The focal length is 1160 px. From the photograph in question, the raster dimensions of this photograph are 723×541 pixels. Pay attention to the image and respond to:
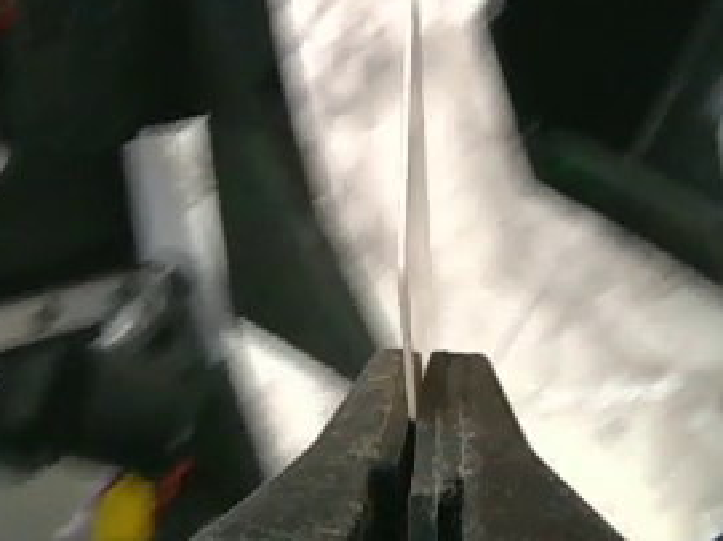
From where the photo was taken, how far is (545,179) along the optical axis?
37.7cm

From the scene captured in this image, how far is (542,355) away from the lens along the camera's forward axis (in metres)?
0.40

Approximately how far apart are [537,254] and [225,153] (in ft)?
0.60

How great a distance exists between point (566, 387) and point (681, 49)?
122 mm

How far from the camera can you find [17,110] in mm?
269

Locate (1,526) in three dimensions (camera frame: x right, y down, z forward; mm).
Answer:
(-220, 157, 746)

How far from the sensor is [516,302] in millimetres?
426

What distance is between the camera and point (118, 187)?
292mm

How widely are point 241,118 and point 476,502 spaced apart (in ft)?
0.59

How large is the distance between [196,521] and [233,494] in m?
0.03

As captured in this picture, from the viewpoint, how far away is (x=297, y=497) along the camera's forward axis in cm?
9.6

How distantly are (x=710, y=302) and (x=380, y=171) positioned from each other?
21.7 cm

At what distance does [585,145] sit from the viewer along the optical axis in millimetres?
354

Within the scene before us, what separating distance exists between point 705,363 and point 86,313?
17.9 cm

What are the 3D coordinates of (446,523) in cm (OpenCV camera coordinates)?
(0.7, 2.0, 9.2)

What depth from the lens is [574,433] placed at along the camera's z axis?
14.92 inches

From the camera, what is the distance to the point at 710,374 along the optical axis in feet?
1.11

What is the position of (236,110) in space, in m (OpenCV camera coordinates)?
(-0.027, -0.036, 0.265)
